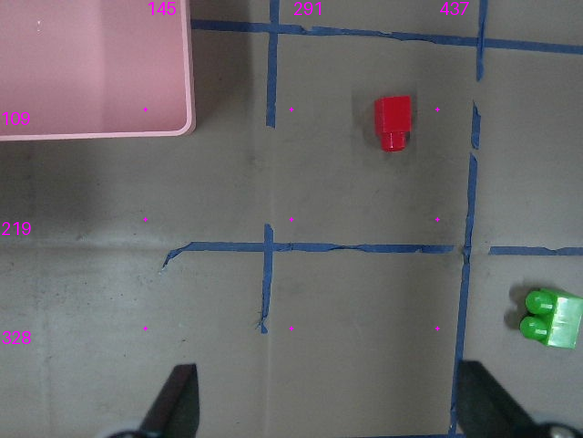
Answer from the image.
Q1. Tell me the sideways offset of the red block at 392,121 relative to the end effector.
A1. Right by 92 mm.

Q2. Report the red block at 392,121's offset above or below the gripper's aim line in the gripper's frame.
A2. Up by 128 mm.

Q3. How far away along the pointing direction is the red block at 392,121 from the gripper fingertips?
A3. 305 mm.

